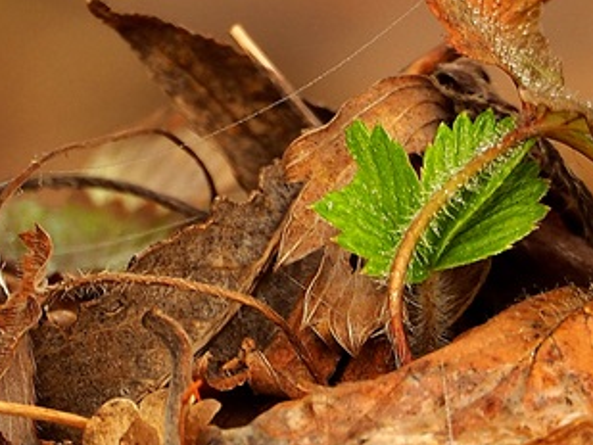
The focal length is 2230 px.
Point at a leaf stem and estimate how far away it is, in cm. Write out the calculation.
Position in the image: (438, 206)
Opposite edges: (388, 334), (532, 106)
Span in pixels = √((532 - 388)² + (334 - 106)²) = 270 px
Actual span ≈ 2.5 cm
Distance = focal length · actual span / span in pixels = 2230 · 2.5 / 270 = 20.6 cm
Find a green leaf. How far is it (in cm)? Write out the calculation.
Position in the image: (436, 196)
Opposite edges: (321, 215), (544, 181)
Span in pixels = √((544 - 321)² + (215 - 181)²) = 226 px
Actual span ≈ 2.1 cm
Distance = focal length · actual span / span in pixels = 2230 · 2.1 / 226 = 20.7 cm
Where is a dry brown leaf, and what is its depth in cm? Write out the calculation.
Position in the image: (119, 307)
Opposite edges: (41, 401), (292, 194)
Span in pixels = √((292 - 41)² + (401 - 194)²) = 325 px
Actual span ≈ 3.3 cm
Distance = focal length · actual span / span in pixels = 2230 · 3.3 / 325 = 22.6 cm
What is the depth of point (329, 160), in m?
0.225
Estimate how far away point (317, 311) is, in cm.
21.7
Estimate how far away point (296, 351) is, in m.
0.217
